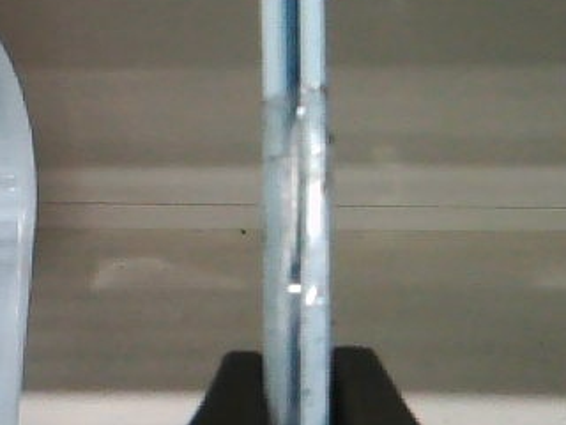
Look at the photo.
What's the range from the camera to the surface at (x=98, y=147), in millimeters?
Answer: Approximately 529 mm.
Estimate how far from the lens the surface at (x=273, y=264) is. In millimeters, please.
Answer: Its depth is about 112 mm.
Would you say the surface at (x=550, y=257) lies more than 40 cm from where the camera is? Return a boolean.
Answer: True
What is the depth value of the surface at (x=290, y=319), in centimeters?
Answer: 10.6 cm or so.
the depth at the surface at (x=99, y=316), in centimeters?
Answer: Depth: 51.8 cm.
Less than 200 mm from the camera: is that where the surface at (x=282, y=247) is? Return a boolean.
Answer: True
